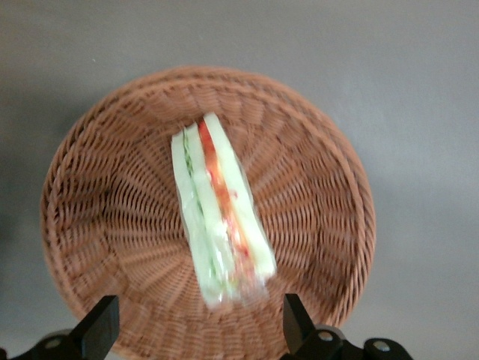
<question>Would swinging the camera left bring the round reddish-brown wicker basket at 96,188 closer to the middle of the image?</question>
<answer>Yes.</answer>
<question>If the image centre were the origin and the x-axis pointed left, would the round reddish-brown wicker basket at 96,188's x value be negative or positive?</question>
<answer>Positive.</answer>
